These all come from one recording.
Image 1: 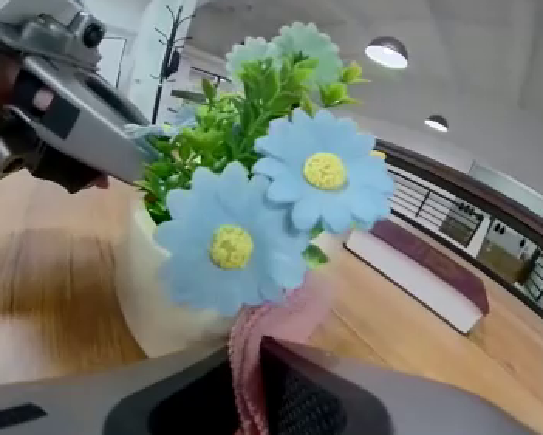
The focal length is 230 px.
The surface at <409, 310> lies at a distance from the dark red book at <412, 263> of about 0.07 m.
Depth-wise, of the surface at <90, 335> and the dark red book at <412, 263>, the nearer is the surface at <90, 335>.
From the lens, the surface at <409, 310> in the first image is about 0.26 m away.
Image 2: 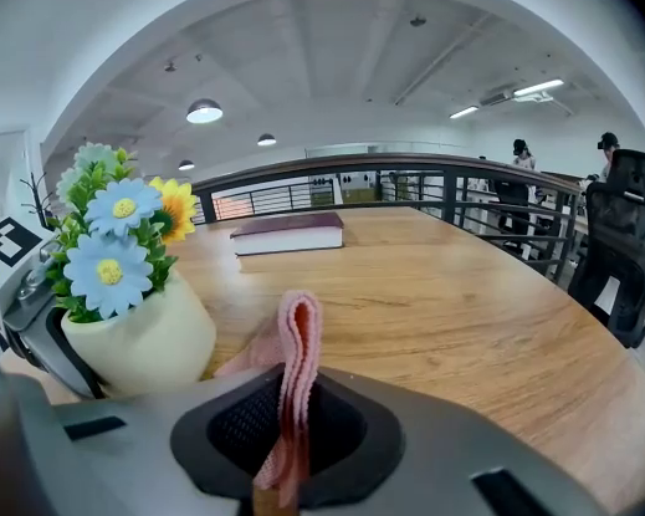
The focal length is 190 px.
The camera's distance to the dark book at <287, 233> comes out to 0.35 m.
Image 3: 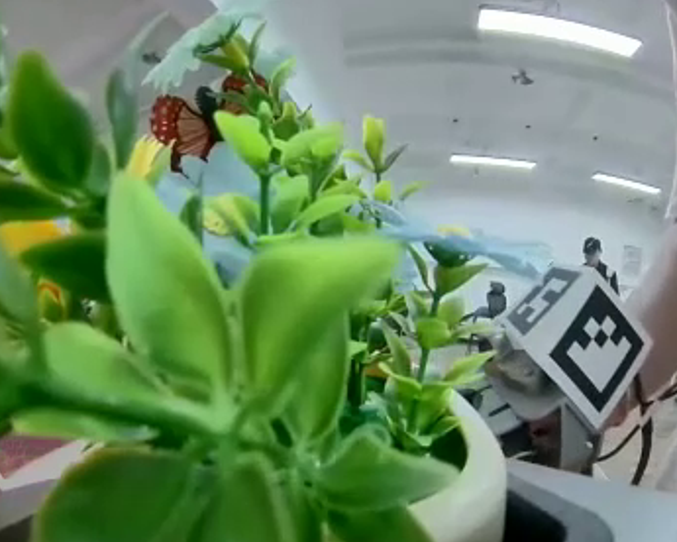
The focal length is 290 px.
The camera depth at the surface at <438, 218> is 5.29 m.
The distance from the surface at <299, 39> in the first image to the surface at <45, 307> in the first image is 0.22 m.
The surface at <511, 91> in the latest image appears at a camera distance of 3.28 m.
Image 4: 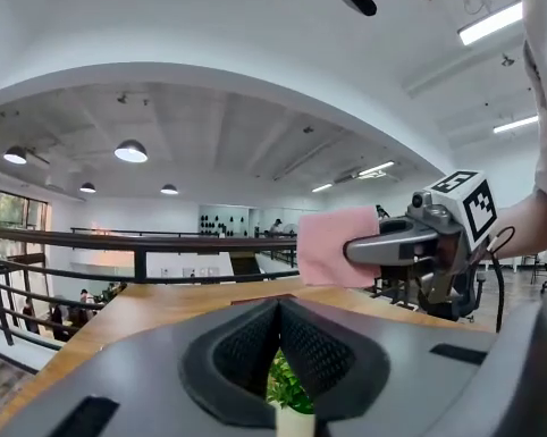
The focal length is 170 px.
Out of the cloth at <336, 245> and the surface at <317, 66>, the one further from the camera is the surface at <317, 66>.
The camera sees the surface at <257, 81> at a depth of 1.06 m.
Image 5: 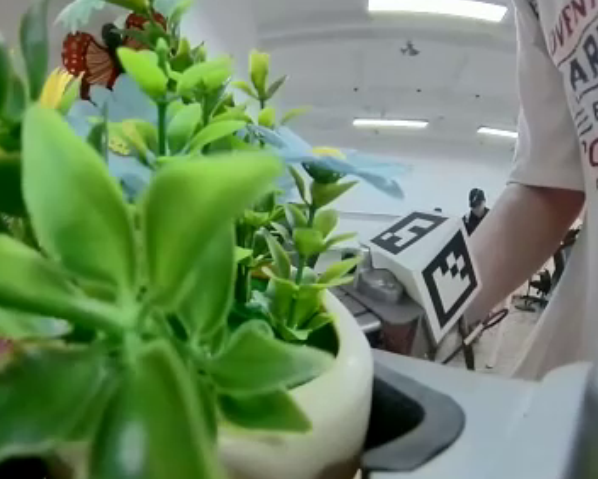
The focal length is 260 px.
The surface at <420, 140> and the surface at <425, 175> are 0.69 m apart.
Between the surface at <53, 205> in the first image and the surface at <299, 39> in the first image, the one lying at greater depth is the surface at <53, 205> in the first image.
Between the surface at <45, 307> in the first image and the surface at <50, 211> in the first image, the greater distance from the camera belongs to the surface at <50, 211> in the first image.
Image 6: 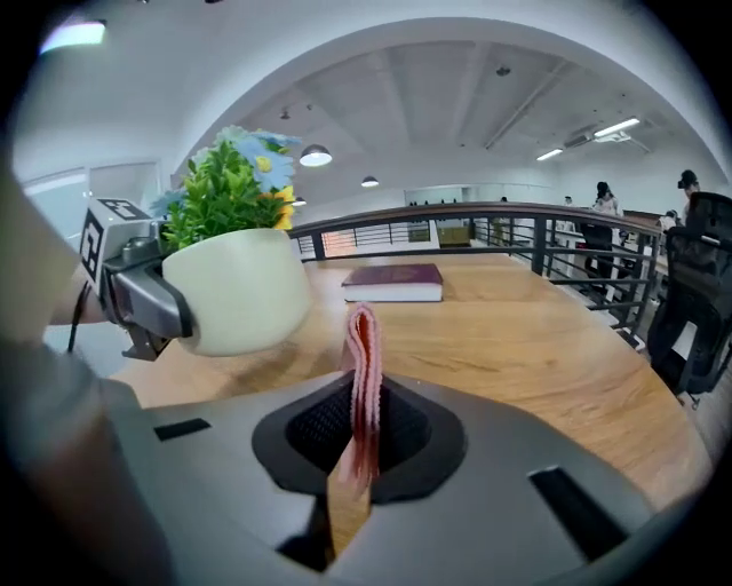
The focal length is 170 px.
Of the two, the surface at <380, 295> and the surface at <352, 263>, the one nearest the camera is the surface at <380, 295>.
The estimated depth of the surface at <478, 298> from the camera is 0.34 m.
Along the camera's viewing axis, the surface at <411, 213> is 0.81 m out.
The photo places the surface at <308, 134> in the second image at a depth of 5.15 m.
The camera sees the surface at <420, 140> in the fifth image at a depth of 5.06 m.
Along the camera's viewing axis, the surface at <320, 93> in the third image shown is 2.53 m out.
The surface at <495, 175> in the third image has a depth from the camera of 4.96 m.
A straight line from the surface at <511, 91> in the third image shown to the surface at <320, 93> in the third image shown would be 2.48 m long.
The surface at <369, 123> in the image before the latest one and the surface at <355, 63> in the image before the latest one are 1.24 m apart.
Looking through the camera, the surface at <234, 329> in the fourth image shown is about 0.07 m away.
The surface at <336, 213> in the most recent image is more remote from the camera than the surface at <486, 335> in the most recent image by 5.73 m.
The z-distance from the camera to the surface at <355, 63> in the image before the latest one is 3.47 m.
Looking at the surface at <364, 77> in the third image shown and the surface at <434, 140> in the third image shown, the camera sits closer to the surface at <364, 77> in the third image shown.
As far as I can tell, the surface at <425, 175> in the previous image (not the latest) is 5.18 m from the camera.
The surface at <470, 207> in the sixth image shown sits 0.71 m from the camera.
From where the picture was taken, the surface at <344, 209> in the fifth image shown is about 5.63 m away.
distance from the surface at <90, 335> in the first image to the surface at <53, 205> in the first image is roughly 0.19 m
